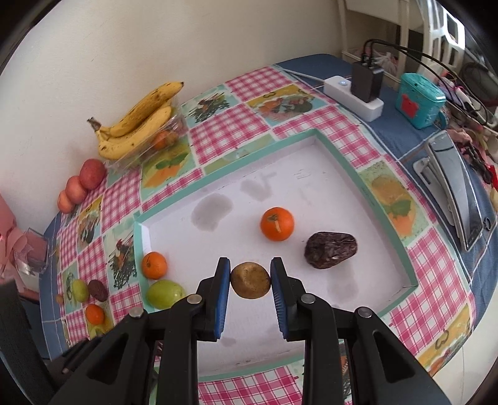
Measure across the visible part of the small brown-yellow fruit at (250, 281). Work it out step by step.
Real size ≈ 2.3 cm
Endpoints: (250, 261), (250, 299)
Size in pixels = 299 - 261 = 38 px
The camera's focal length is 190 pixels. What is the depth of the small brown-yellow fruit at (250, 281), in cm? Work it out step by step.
Distance = focal length × real size / size in pixels = 190 × 2.3 / 38 = 11.5 cm
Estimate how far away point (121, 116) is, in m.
0.350
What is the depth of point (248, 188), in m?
0.247
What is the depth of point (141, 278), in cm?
21.1
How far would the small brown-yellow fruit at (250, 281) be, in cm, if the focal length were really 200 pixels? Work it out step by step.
Distance = focal length × real size / size in pixels = 200 × 2.3 / 38 = 12.1 cm
